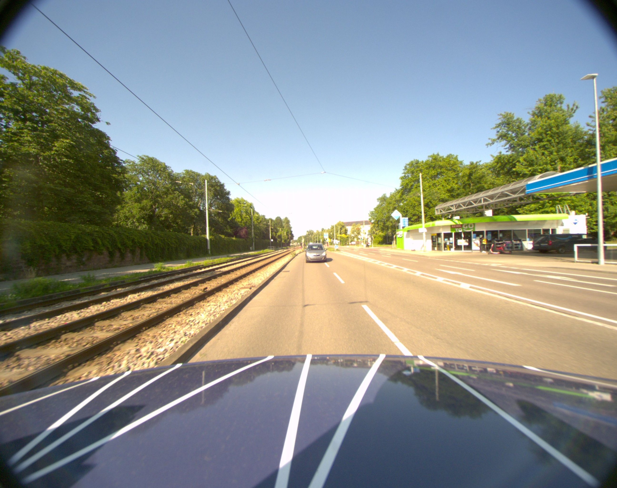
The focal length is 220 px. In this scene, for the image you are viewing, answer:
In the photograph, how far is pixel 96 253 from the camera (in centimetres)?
1448

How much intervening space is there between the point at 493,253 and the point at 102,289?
30.3 meters

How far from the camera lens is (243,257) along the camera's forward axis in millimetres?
28584

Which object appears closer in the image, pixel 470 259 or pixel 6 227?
pixel 6 227

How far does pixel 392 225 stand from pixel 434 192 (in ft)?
86.1

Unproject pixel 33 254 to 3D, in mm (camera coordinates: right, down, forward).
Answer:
(-13961, 396, 10951)

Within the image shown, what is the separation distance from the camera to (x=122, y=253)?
16096 millimetres

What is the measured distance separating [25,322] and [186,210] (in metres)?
30.3

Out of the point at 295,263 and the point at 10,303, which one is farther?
the point at 295,263

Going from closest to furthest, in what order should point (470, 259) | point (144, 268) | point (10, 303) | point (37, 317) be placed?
point (37, 317) → point (10, 303) → point (144, 268) → point (470, 259)

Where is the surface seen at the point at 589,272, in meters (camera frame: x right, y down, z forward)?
(13.40, 1.27, 10.39)

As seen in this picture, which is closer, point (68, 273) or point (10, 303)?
point (10, 303)

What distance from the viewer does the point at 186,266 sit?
1585cm

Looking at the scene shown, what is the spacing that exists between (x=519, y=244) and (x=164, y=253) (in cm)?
3751

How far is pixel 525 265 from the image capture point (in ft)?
44.5

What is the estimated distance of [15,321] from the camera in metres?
5.59

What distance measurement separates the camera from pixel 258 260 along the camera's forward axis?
24.2 metres

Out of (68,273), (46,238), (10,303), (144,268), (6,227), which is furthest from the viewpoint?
(144,268)

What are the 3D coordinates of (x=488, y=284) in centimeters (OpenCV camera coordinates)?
(651, 138, 791)

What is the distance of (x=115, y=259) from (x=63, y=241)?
389 centimetres

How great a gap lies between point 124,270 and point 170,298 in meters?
11.3

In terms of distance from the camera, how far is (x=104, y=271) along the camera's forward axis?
14.4 m

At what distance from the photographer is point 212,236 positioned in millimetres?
31464
